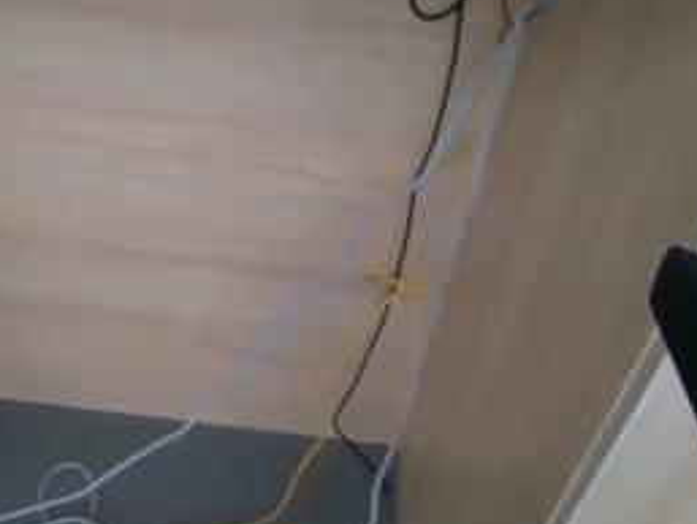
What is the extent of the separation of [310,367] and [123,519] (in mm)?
316

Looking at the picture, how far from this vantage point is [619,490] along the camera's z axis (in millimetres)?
599

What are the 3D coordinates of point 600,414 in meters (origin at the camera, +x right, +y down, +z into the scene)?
(0.158, 0.097, 0.595)

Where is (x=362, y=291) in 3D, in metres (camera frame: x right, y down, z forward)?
(0.013, 0.036, 1.117)

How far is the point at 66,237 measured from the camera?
1.07 metres

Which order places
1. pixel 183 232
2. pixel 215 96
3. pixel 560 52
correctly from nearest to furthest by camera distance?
pixel 560 52 → pixel 215 96 → pixel 183 232

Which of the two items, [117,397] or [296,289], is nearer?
[296,289]

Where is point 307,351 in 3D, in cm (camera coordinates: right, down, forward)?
(-5.7, 11.7, 118.6)

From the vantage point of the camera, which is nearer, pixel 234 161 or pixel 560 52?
pixel 560 52

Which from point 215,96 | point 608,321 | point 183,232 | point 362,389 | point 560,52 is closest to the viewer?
point 608,321

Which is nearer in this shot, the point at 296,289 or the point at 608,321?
the point at 608,321

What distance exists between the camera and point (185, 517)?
1.16 m

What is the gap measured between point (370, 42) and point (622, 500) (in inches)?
20.01

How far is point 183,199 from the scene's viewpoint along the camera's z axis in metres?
1.04

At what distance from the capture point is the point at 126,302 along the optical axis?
113.9cm

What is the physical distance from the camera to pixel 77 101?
3.133 feet

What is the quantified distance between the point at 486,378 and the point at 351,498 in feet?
1.36

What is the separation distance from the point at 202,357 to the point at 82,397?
201 mm

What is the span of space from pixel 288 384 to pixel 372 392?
114 mm

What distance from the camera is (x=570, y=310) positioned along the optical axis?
0.67 m

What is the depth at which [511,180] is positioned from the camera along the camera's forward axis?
876mm

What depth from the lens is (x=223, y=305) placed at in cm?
113.9

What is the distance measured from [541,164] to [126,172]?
0.47 m
